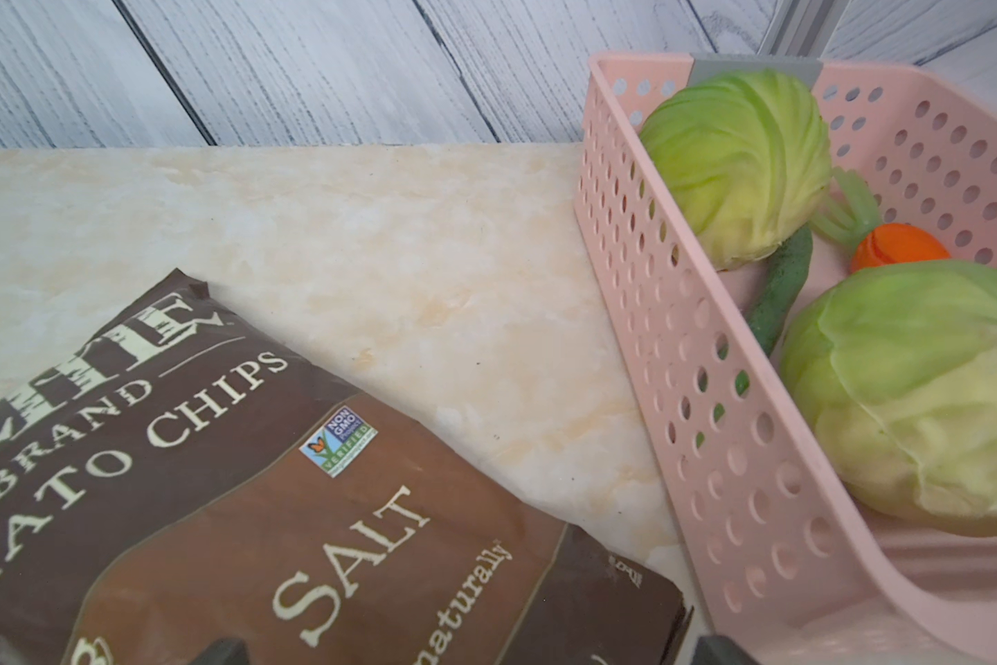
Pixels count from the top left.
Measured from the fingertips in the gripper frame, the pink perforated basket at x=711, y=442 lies 74 millimeters right, 7 millimeters up and 60 millimeters forward.
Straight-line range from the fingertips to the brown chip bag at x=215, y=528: 91 millimeters.
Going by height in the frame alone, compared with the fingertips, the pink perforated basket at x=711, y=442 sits higher.
